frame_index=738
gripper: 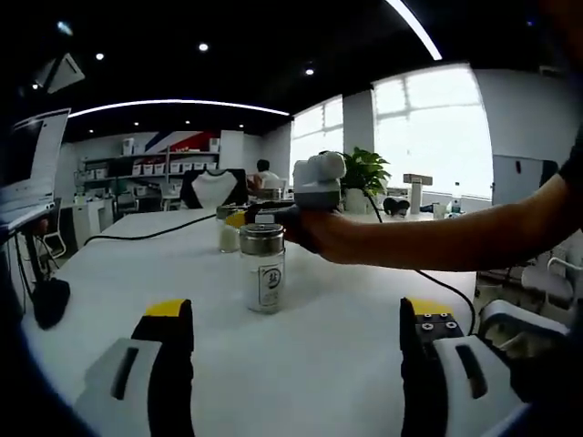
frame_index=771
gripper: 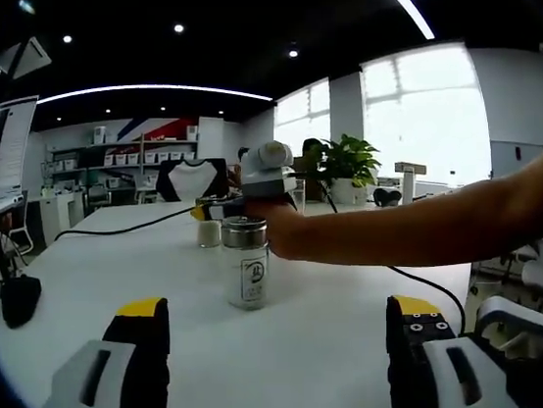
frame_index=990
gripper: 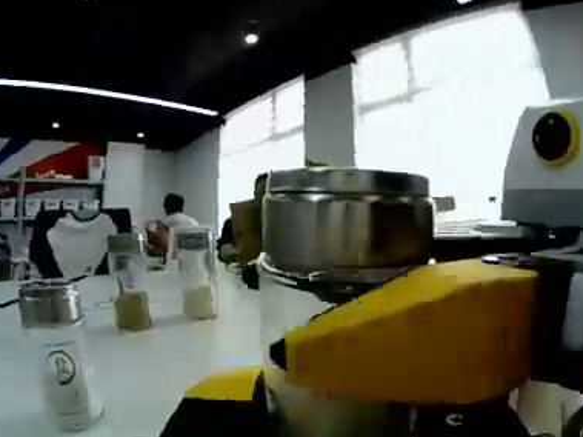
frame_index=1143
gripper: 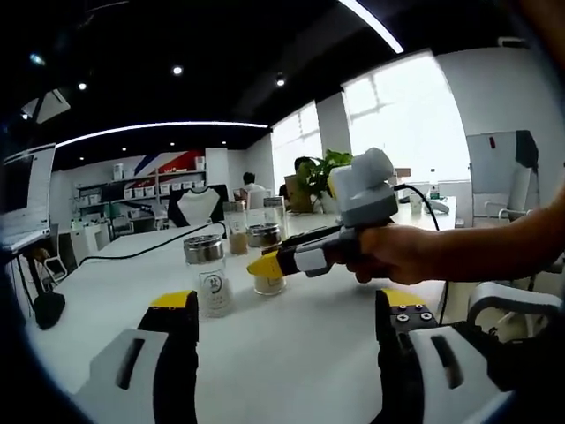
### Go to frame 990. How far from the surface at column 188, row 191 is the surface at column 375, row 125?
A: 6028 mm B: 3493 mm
B

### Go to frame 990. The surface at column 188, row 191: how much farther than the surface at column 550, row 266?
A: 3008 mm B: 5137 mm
B

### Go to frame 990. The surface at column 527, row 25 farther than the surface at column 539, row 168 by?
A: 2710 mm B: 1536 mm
B

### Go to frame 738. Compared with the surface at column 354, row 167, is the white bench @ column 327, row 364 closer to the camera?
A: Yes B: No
A

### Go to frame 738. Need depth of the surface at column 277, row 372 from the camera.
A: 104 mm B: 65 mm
A

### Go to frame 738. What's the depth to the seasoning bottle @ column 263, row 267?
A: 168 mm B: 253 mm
A

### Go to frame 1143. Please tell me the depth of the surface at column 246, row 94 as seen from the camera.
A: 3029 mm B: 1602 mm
A

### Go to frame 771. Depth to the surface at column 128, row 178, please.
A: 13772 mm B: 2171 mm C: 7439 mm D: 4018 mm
D

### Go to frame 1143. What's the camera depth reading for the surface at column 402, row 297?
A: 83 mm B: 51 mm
A

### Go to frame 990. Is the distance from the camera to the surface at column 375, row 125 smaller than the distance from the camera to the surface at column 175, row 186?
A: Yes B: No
A

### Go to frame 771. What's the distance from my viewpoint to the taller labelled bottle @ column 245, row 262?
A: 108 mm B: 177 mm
B

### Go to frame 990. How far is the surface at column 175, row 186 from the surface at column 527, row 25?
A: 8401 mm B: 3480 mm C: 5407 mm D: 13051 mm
C

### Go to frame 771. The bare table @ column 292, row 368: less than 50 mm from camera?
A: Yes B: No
B

